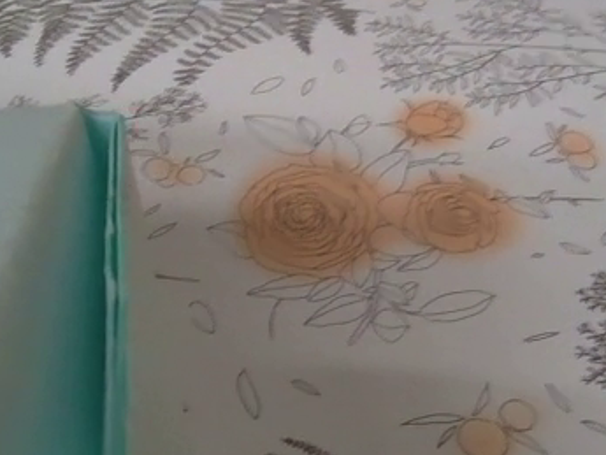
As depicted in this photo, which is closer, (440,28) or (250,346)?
(250,346)

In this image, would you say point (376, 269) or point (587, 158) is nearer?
point (376, 269)

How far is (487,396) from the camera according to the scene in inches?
6.44

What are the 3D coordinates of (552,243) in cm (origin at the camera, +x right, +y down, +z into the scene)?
(7.0, 0.5, 19.3)

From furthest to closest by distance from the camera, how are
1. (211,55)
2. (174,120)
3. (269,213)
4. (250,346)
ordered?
(211,55)
(174,120)
(269,213)
(250,346)

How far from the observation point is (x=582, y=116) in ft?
0.74

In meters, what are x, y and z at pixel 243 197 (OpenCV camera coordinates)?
(-0.017, -0.009, 0.201)

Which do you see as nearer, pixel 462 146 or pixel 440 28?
pixel 462 146

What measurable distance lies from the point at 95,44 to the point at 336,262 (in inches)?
4.89

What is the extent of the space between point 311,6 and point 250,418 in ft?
0.54

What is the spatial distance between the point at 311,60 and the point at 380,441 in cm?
13.7

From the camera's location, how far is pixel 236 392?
16.3cm

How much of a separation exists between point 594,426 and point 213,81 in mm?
156

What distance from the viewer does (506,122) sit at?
0.22m

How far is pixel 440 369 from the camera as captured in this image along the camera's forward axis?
168 mm

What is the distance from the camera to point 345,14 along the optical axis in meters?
0.26

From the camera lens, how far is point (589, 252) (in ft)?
0.63

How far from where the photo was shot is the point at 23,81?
231 millimetres

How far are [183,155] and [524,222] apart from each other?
4.06 inches

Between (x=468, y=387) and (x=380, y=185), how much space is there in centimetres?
6.7

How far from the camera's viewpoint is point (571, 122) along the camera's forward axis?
225 mm

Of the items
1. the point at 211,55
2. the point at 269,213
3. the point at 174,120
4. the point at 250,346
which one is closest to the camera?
the point at 250,346

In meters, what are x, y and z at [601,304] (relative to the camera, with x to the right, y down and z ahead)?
(0.079, 0.020, 0.180)
